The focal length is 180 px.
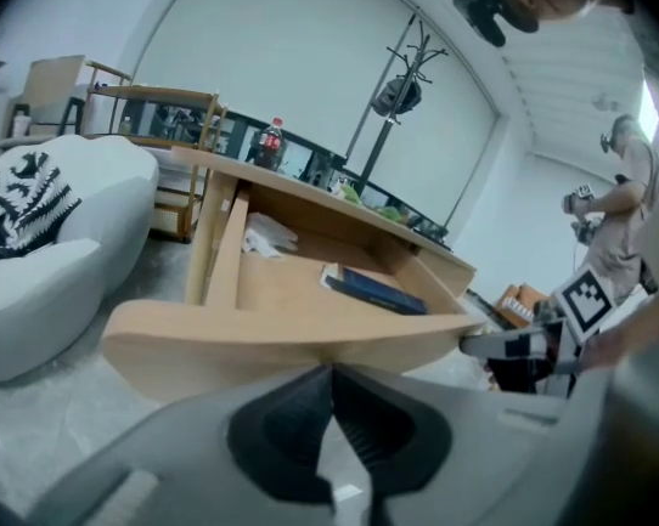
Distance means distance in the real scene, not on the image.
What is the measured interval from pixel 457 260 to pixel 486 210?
2561mm

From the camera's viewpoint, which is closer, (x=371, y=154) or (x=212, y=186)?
(x=212, y=186)

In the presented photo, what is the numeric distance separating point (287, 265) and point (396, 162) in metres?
1.715

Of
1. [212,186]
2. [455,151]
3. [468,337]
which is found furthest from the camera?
[455,151]

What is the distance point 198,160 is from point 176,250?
748 mm

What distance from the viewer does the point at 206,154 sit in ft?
0.547

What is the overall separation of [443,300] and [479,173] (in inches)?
104.19

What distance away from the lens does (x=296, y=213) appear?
0.352 metres

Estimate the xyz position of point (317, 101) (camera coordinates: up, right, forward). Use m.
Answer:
(1.165, -0.079, 1.074)

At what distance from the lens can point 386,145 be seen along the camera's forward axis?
1405 mm

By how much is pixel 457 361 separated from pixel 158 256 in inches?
58.59

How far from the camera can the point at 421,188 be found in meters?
1.773

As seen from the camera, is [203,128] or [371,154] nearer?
[203,128]

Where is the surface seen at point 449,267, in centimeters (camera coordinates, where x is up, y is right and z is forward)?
(-1.1, 32.5, 44.7)

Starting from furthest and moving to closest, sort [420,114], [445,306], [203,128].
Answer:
[420,114]
[203,128]
[445,306]

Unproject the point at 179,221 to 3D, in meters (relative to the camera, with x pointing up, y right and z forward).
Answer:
(0.194, -0.677, 0.681)

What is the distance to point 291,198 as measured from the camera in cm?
32.9

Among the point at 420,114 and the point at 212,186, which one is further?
the point at 420,114

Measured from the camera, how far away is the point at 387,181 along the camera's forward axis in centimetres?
159.0

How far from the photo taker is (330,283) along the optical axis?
0.251 meters

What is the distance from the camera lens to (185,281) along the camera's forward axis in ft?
1.856

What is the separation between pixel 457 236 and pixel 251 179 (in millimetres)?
2566

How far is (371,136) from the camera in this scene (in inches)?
52.23
